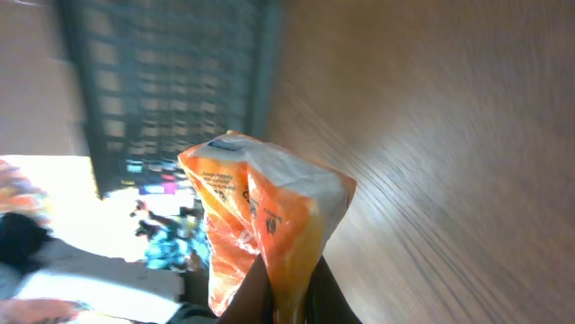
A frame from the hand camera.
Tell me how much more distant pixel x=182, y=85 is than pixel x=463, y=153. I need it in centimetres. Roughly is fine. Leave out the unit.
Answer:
28
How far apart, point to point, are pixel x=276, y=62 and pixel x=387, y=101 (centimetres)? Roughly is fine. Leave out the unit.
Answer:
27
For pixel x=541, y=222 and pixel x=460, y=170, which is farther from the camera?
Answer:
pixel x=460, y=170
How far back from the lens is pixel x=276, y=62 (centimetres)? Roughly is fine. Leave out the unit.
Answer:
45
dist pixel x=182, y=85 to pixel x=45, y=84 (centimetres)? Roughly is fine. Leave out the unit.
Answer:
64
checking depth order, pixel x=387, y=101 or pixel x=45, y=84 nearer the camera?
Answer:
pixel x=387, y=101
